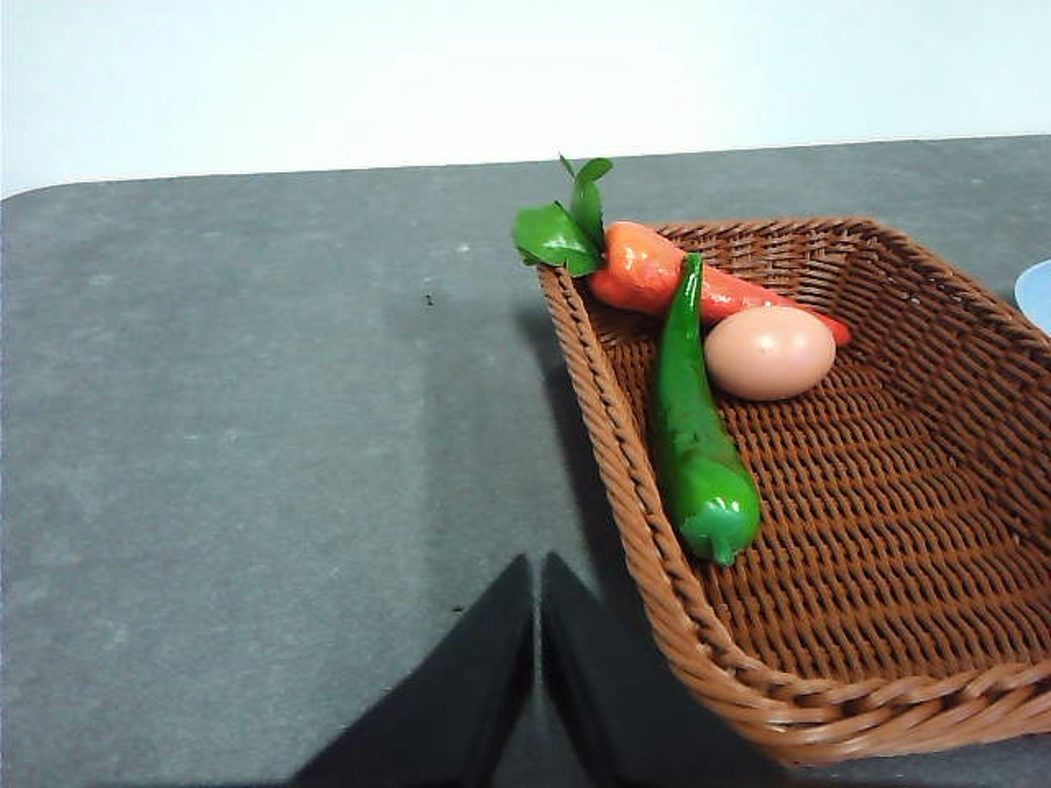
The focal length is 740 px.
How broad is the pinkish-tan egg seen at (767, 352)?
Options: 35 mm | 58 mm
58 mm
